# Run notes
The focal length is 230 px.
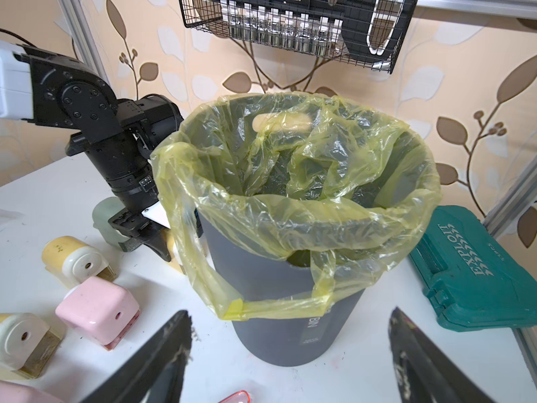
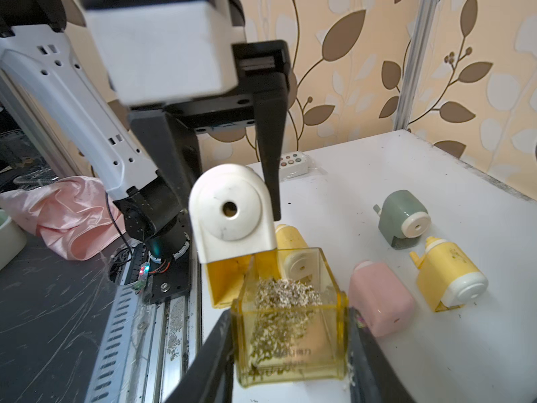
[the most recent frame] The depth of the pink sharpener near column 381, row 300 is 26.6 cm.
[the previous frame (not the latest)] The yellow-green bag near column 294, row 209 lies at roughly 12.8 cm from the camera.
